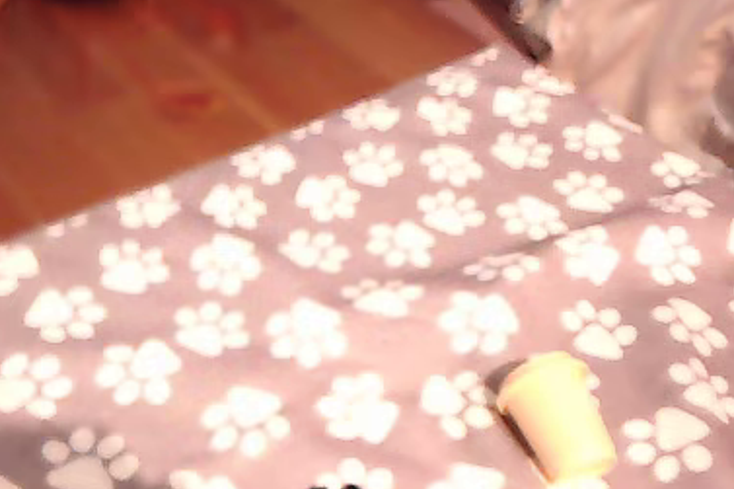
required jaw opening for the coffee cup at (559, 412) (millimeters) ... 34
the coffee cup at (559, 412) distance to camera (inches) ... 13
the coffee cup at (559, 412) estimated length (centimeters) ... 5
